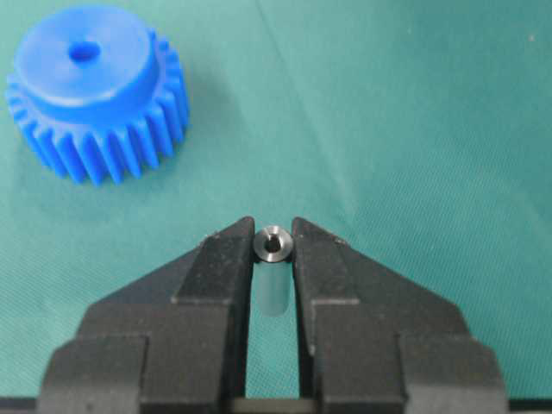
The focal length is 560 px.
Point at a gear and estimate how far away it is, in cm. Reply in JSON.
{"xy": [97, 98], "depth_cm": 23.2}
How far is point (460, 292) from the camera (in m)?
0.234
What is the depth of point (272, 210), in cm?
25.5
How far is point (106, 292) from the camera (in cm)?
23.5
